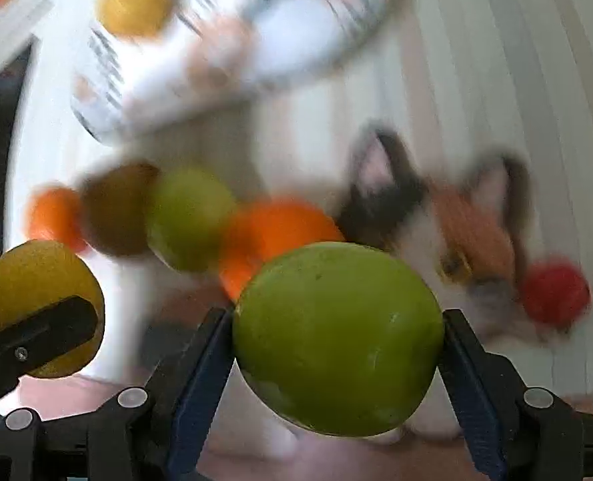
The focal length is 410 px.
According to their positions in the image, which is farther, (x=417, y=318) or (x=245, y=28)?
(x=245, y=28)

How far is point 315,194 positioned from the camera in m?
0.225

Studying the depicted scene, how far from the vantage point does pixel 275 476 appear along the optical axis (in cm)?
22.4

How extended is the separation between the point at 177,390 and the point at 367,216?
15.2 cm

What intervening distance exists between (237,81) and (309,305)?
0.191 m

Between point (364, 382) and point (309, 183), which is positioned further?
point (309, 183)

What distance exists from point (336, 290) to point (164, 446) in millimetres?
51

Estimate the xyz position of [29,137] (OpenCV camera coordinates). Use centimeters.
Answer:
(-31.2, -11.1, 39.3)

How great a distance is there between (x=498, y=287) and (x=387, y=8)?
0.562 ft

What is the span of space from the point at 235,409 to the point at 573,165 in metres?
0.233

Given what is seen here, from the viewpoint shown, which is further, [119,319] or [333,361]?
[119,319]

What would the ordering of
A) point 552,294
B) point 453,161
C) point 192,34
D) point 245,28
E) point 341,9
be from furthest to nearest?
point 192,34 → point 245,28 → point 341,9 → point 453,161 → point 552,294

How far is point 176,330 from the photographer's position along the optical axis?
0.864 ft

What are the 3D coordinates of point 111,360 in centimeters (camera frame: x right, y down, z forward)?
(-14.7, 9.5, 29.4)

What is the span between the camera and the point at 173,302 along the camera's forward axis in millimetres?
266

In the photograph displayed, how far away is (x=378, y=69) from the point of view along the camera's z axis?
214 mm

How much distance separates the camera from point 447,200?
193 mm

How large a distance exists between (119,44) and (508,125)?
31.4cm

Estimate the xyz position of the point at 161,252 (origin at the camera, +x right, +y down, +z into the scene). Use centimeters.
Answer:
(-7.3, 0.7, 21.4)

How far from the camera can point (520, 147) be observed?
178 mm

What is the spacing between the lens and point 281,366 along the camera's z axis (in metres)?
0.094

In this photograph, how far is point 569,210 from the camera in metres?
0.165

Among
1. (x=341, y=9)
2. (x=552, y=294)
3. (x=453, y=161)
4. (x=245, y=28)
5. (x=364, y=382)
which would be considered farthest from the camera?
(x=245, y=28)
